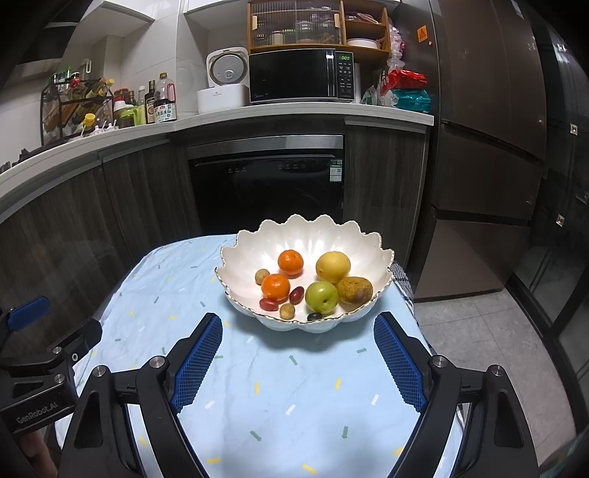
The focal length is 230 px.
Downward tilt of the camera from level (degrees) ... 29
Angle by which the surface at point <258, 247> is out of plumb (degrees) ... 37
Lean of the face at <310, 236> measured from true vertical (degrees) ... 38
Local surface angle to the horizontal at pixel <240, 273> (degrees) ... 50
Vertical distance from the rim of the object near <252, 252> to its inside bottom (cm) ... 6.0
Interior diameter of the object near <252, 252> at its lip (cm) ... 27.3
